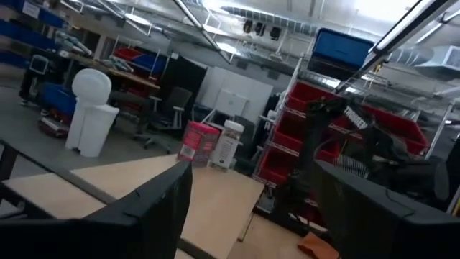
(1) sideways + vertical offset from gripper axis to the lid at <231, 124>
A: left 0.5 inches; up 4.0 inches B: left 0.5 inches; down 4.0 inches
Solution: B: left 0.5 inches; down 4.0 inches
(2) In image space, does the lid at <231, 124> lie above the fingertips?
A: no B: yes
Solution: B: yes
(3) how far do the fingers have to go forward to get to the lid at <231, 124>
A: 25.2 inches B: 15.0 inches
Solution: B: 15.0 inches
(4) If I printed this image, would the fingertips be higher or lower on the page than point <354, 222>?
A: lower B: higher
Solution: B: higher
